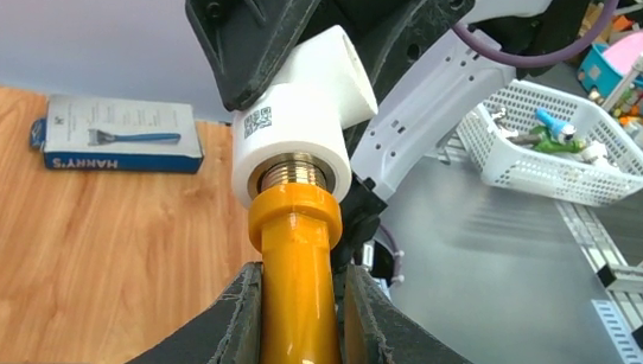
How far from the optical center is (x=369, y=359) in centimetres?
9.3

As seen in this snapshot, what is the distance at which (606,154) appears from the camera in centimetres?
96.0

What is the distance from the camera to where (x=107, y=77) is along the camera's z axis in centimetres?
78.8

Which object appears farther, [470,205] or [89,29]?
[470,205]

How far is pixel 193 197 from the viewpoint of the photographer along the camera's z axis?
26.35 inches

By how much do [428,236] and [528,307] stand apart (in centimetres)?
16.8

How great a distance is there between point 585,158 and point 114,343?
0.848 metres

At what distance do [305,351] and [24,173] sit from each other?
0.614m

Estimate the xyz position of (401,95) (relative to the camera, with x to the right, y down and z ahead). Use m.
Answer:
(0.084, -0.090, 0.550)

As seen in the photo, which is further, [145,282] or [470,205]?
[470,205]

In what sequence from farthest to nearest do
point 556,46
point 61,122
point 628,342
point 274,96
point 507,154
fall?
point 507,154 → point 628,342 → point 61,122 → point 556,46 → point 274,96

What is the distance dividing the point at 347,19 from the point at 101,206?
47.8 cm

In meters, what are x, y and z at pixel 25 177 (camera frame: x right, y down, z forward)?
(-0.356, -0.006, 0.607)

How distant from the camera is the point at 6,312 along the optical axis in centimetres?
48.1

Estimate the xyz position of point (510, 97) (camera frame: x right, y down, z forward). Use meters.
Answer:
(0.379, -0.168, 1.049)

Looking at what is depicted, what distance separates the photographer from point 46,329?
18.98 inches

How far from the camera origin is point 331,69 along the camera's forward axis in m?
0.169

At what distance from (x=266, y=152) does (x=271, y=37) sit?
4.4cm

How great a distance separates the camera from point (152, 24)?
74.0cm

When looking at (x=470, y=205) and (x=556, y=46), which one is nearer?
(x=556, y=46)

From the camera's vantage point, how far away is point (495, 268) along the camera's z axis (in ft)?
2.451

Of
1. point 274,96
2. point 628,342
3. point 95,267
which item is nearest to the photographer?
point 274,96

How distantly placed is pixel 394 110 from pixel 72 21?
484mm
